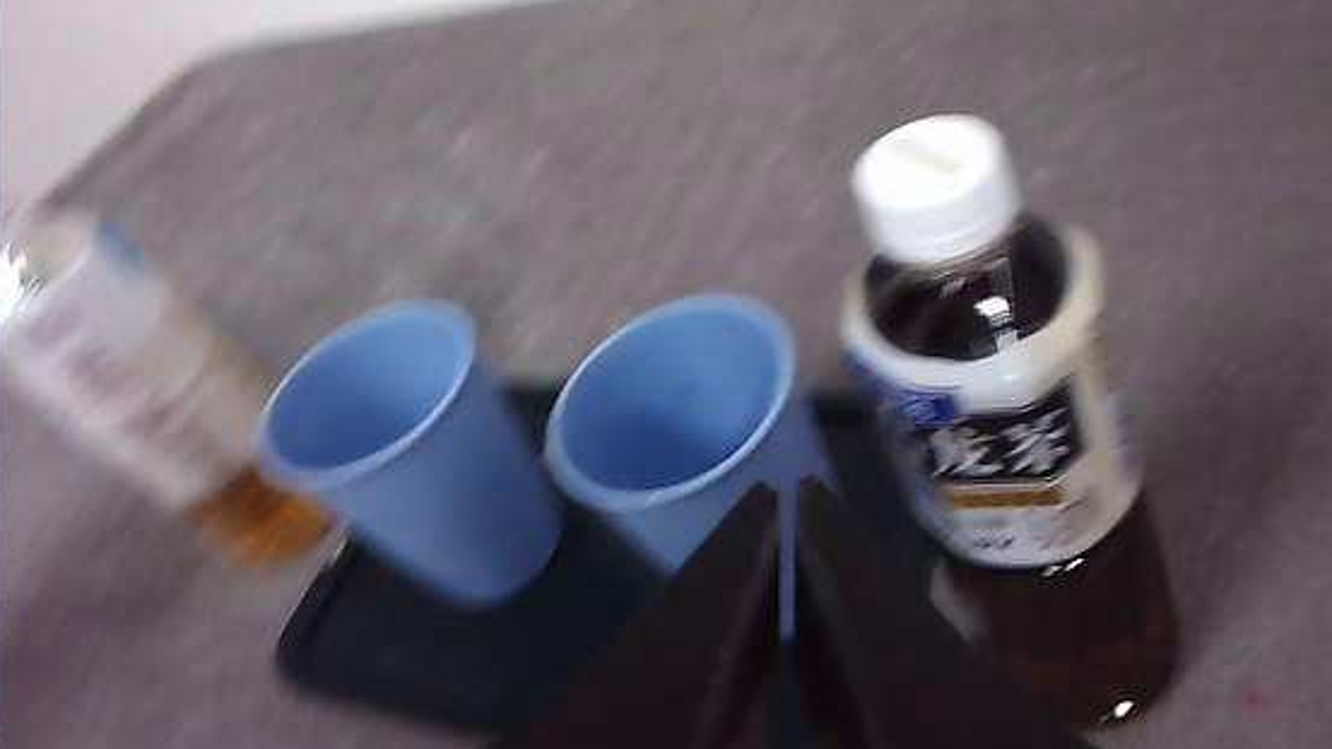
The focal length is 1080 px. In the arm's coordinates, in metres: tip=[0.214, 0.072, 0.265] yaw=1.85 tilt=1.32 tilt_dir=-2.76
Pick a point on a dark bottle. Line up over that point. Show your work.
Dark bottle: pixel (1003, 408)
Going straight down, the gripper lands: below the image
Offset right in the image ≈ 0.020 m
Offset up in the image ≈ 0.085 m
Image right, in the arm's axes = (cos(yaw), sin(yaw)) = (cos(1.85), sin(1.85)) = (-0.276, 0.961)
Image up, in the arm's axes = (-sin(yaw), cos(yaw)) = (-0.961, -0.276)
Move = offset right × image right + offset up × image up = 0.020 × (-0.276, 0.961) + 0.085 × (-0.961, -0.276) = (-0.087, -0.004) m
Goal = tip + move = (0.214, 0.072) + (-0.087, -0.004) = (0.127, 0.068) m
Length of the move = √((-0.087)² + (-0.004)²) = 0.087 m
Lined up already (within 0.02 m)? 0.087 ≥ 0.02, so no
